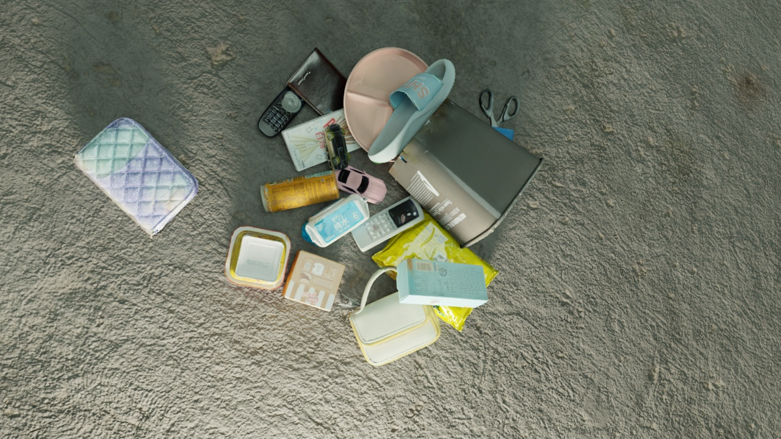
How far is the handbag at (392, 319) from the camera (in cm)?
110.5
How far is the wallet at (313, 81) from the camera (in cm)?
112.7
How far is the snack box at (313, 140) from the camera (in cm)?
112.7
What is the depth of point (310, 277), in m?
1.05
